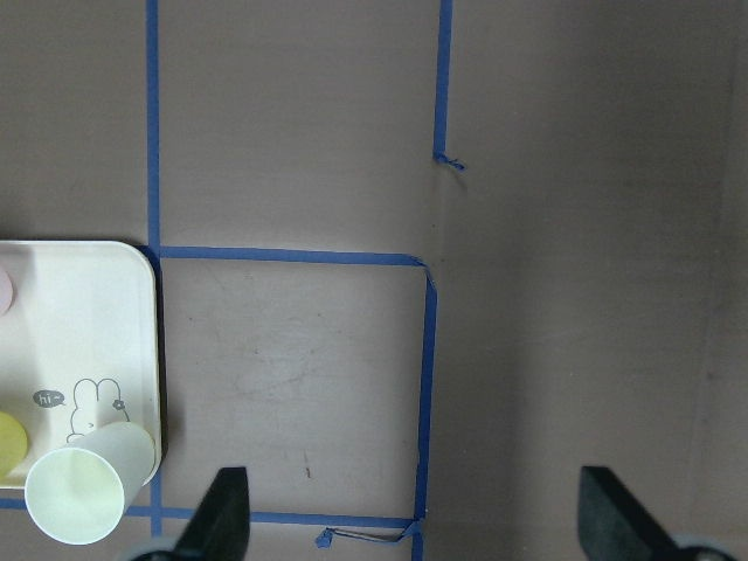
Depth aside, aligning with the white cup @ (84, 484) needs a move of 10.5 inches to the left and 5.9 inches down.
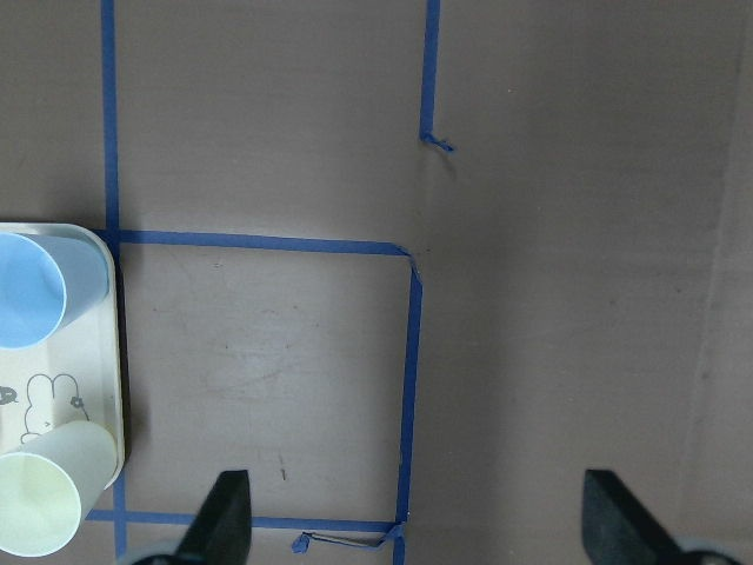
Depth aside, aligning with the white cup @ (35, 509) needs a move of 11.0 inches to the left and 5.7 inches down.
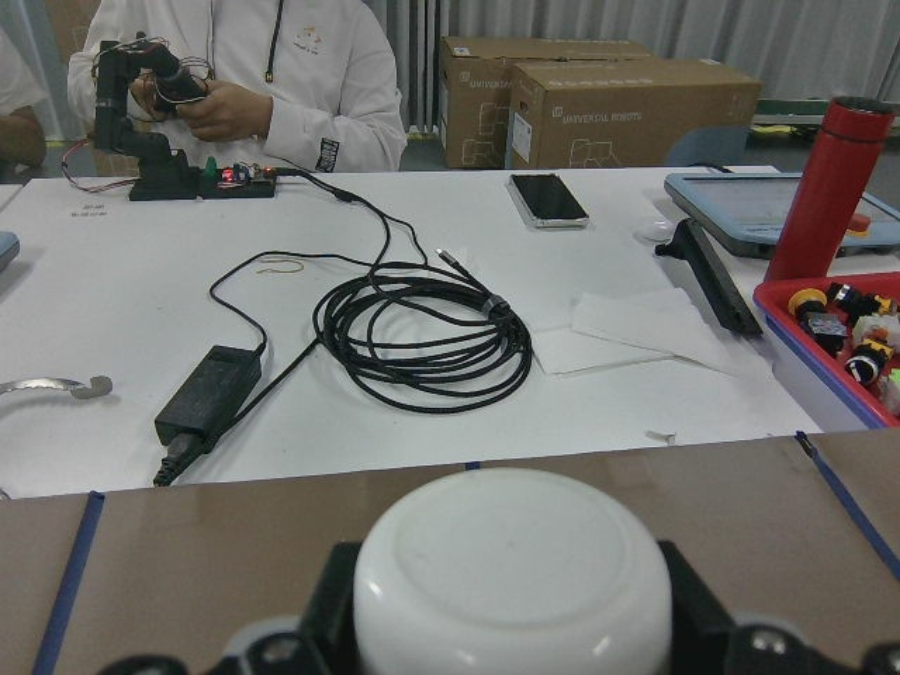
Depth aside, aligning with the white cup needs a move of 0.1 inches to the left and 0.7 inches up.
